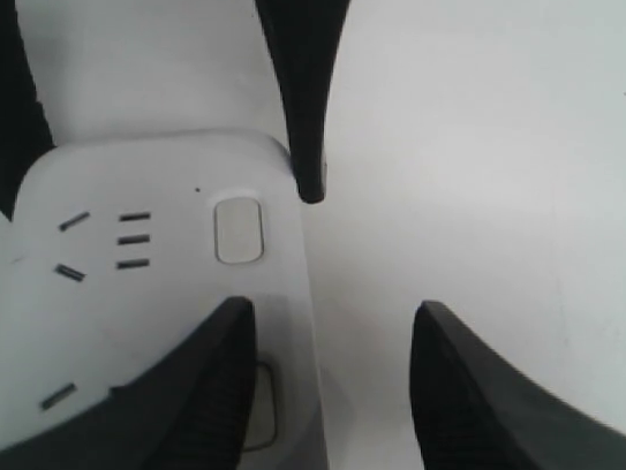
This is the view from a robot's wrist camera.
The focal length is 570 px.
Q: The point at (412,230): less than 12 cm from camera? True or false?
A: false
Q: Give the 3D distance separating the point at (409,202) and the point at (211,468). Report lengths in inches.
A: 3.8 in
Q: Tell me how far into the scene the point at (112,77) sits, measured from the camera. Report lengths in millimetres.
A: 180 mm
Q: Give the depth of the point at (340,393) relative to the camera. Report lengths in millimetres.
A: 145 mm
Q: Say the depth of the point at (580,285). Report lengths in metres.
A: 0.158 m
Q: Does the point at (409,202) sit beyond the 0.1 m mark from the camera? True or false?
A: true
